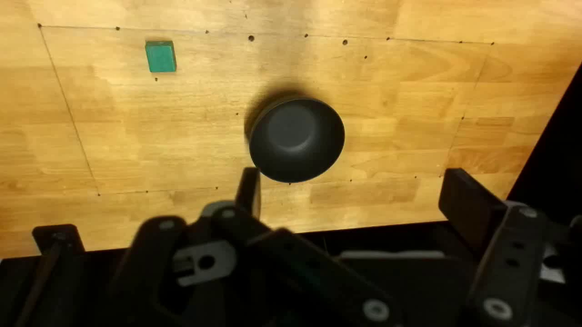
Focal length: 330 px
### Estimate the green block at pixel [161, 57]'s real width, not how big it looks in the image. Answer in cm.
3.6cm

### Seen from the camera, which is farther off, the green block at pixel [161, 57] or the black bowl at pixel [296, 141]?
the black bowl

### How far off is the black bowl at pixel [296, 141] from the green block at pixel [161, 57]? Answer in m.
0.228m

